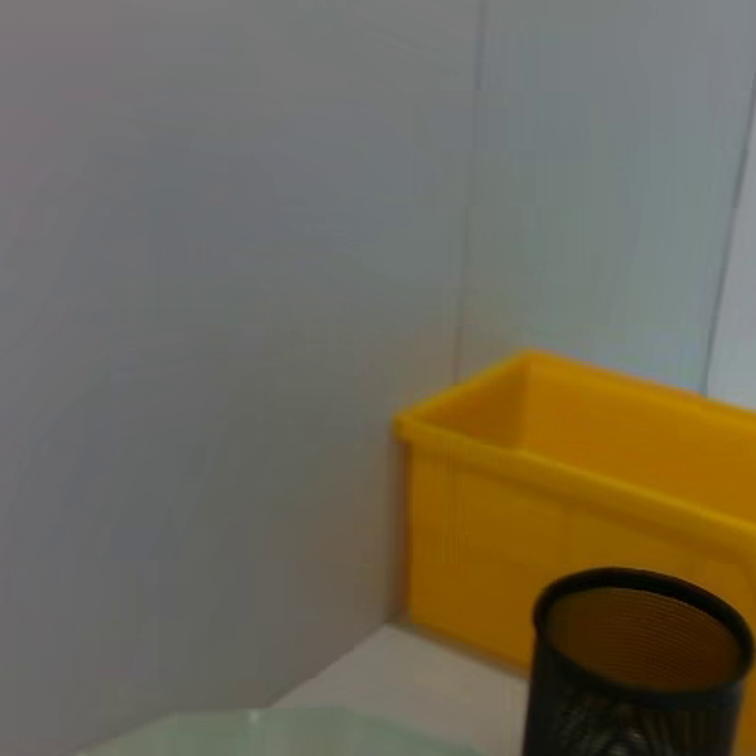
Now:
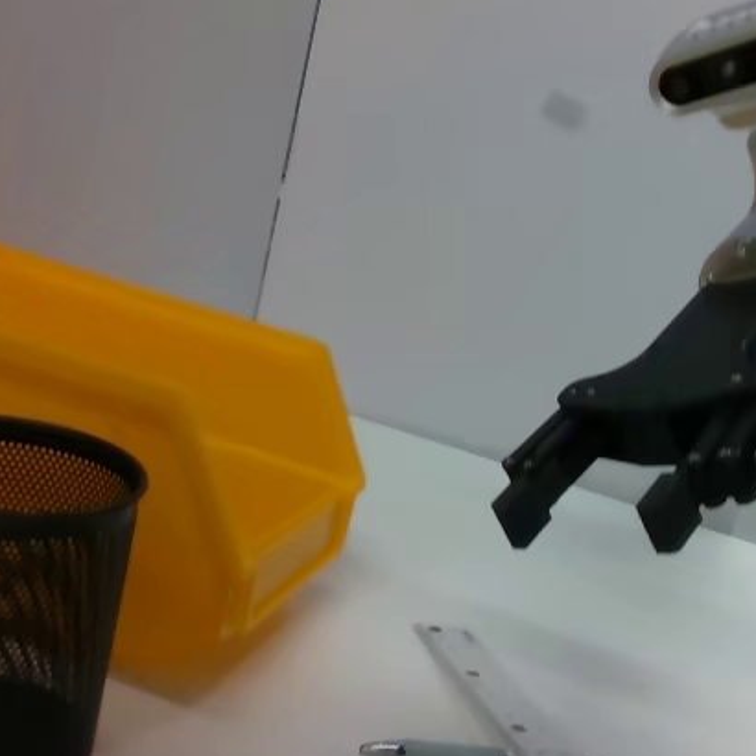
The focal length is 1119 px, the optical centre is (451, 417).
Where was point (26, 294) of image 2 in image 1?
[563, 396]
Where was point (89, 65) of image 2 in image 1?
[595, 179]
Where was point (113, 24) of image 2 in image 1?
[612, 137]
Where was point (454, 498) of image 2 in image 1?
out of view
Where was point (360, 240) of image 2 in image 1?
out of view
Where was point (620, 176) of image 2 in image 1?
out of view
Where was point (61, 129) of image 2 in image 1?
[575, 241]
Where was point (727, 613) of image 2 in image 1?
out of view
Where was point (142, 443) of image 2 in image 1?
[717, 572]
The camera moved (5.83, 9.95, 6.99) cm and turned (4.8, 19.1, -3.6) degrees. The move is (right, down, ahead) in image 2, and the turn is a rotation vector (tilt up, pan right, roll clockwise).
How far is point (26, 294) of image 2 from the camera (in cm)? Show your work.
Same point in image 1: (563, 396)
Lens distortion: small
Corrected for the turn = (563, 396) rotated by (-4.8, -19.1, 3.6) degrees = (183, 486)
Shift in y = 486 - 294 = 192 px
Pixels from centre = 486 - 417 = 69 px
Depth = (focal length · move down - pixels from centre · move ahead) / shift = (1119 · 9.95 - 69 · 6.99) / 192 = (11134.05 - 482.31) / 192 = 10651.74 / 192 = 55.5 cm
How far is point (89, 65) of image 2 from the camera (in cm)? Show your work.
Same point in image 1: (595, 179)
Lens distortion: small
Corrected for the turn = (595, 179) rotated by (-4.8, -19.1, 3.6) degrees = (230, 272)
Shift in y = 272 - 65 = 207 px
Pixels from centre = 272 - 417 = -145 px
Depth = (focal length · move down - pixels from centre · move ahead) / shift = (1119 · 9.95 - (-145) · 6.99) / 207 = (11134.05 - (-1013.55)) / 207 = 12147.6 / 207 = 58.7 cm
